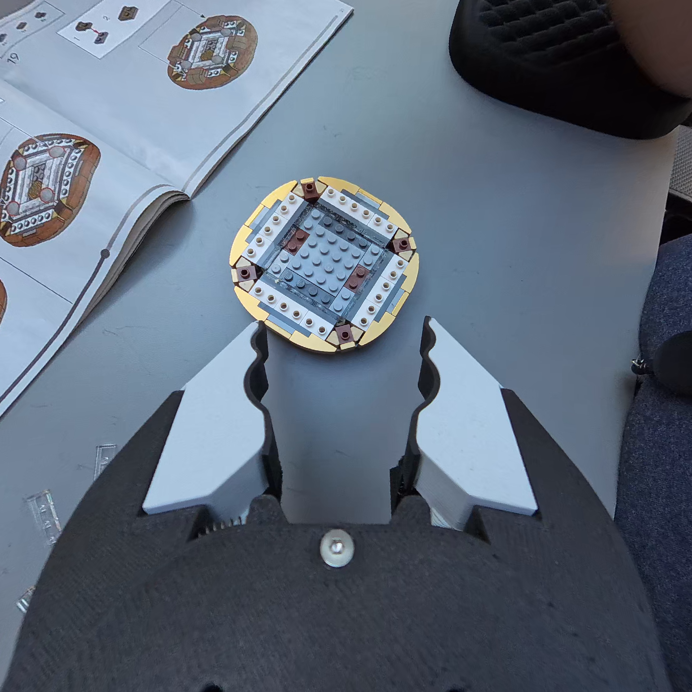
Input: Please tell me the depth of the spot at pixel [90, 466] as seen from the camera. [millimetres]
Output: 150 mm.
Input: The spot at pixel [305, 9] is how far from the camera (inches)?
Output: 8.5 in.
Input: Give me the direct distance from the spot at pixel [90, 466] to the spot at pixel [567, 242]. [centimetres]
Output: 31.4 cm.
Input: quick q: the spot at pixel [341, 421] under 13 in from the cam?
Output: Yes.
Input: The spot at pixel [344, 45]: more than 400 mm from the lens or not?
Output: No.
